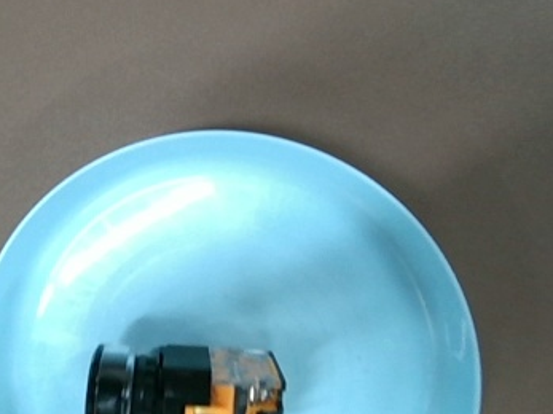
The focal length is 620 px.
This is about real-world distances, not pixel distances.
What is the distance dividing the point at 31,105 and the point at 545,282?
204 millimetres

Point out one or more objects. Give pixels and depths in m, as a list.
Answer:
- orange switch [188, 402]: 0.198 m
- light blue plate [364, 253]: 0.227 m

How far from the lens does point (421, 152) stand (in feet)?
0.764

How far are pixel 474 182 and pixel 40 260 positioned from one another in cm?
16.2

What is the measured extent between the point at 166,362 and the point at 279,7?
0.435 ft

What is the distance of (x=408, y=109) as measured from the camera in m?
0.231

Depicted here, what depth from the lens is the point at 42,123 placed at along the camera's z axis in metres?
0.230

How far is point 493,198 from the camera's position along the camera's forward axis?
0.235 metres

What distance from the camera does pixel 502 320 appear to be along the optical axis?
0.238 m

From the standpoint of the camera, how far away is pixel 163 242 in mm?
226

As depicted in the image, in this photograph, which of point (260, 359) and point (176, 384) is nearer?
point (176, 384)

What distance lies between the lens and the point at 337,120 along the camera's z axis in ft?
0.759

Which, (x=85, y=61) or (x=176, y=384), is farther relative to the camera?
(x=85, y=61)

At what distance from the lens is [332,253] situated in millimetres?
227

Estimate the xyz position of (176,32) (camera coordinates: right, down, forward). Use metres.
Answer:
(-0.037, -0.064, 0.228)

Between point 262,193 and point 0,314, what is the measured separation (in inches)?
4.23

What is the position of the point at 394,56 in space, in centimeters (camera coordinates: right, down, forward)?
(4.1, -5.4, 23.0)
